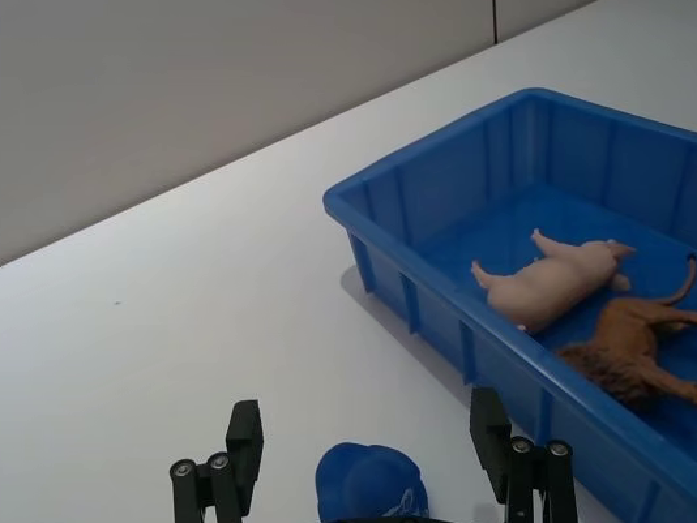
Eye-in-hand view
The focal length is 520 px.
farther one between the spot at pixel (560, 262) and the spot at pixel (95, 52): The spot at pixel (95, 52).
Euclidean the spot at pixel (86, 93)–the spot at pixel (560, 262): 40.0 centimetres.
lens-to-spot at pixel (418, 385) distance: 27.8 centimetres.
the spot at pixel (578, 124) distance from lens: 32.6 centimetres.
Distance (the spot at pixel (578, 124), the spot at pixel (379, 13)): 28.9 centimetres.
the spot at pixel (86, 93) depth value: 43.1 centimetres.
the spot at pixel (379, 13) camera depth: 52.7 centimetres.
